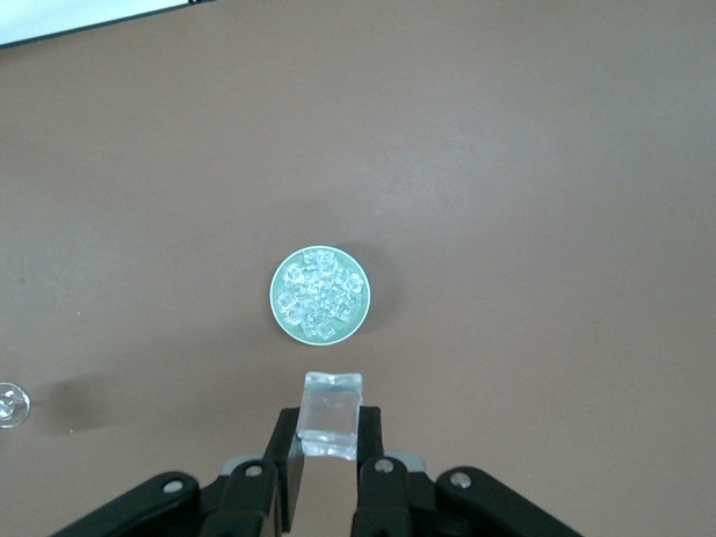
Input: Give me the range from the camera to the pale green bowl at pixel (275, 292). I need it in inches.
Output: 24.0 in
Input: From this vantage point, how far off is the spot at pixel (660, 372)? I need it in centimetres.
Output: 65.6 cm
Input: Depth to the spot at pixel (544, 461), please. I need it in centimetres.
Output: 66.7 cm
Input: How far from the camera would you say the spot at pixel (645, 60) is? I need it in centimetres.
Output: 62.5 cm
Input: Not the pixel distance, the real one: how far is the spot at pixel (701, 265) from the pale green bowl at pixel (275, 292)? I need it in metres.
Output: 0.612 m
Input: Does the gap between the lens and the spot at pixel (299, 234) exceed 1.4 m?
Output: no
